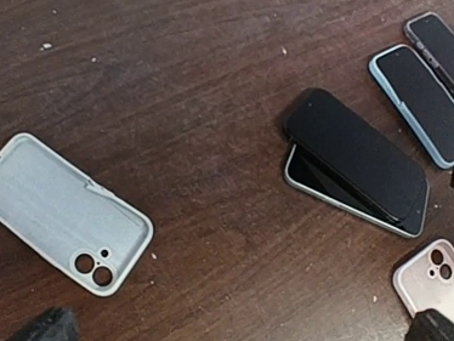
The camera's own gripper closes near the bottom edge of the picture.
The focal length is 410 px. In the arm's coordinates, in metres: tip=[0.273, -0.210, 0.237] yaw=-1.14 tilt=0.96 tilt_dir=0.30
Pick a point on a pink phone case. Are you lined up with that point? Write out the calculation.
Pink phone case: pixel (424, 286)
Where the gripper would land if lowered vertically: (188, 340)
Offset right in the image ≈ 0.217 m
Offset up in the image ≈ 0.040 m
Image right, in the arm's axes = (cos(yaw), sin(yaw)) = (cos(-1.14), sin(-1.14)) = (0.418, -0.909)
Image up, in the arm's axes = (-sin(yaw), cos(yaw)) = (0.909, 0.418)
Move = offset right * image right + offset up * image up = 0.217 * (0.418, -0.909) + 0.040 * (0.909, 0.418) = (0.127, -0.181) m
Target = tip + move = (0.273, -0.210) + (0.127, -0.181) = (0.400, -0.391) m
Distance to move = sqrt(0.127^2 + (-0.181)^2) = 0.221 m
Lined up (within 0.02 m)? 0.221 >= 0.02, so no
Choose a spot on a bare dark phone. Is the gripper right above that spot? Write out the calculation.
Bare dark phone: pixel (375, 169)
Where the gripper would land if lowered vertically: (188, 340)
Offset right in the image ≈ 0.169 m
Offset up in the image ≈ 0.153 m
Image right, in the arm's axes = (cos(yaw), sin(yaw)) = (cos(-1.14), sin(-1.14)) = (0.418, -0.909)
Image up, in the arm's axes = (-sin(yaw), cos(yaw)) = (0.909, 0.418)
Move = offset right * image right + offset up * image up = 0.169 * (0.418, -0.909) + 0.153 * (0.909, 0.418) = (0.210, -0.090) m
Target = tip + move = (0.273, -0.210) + (0.210, -0.090) = (0.483, -0.300) m
Distance to move = sqrt(0.210^2 + (-0.090)^2) = 0.228 m
Lined up (within 0.02 m)? 0.228 >= 0.02, so no
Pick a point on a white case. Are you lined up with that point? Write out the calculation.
White case: pixel (29, 187)
Where the gripper would land if lowered vertically: (188, 340)
Offset right in the image ≈ -0.141 m
Offset up in the image ≈ 0.111 m
Image right, in the arm's axes = (cos(yaw), sin(yaw)) = (cos(-1.14), sin(-1.14)) = (0.418, -0.909)
Image up, in the arm's axes = (-sin(yaw), cos(yaw)) = (0.909, 0.418)
Move = offset right * image right + offset up * image up = -0.141 * (0.418, -0.909) + 0.111 * (0.909, 0.418) = (0.042, 0.175) m
Target = tip + move = (0.273, -0.210) + (0.042, 0.175) = (0.315, -0.035) m
Distance to move = sqrt(0.042^2 + 0.175^2) = 0.180 m
Lined up (within 0.02 m)? 0.180 >= 0.02, so no
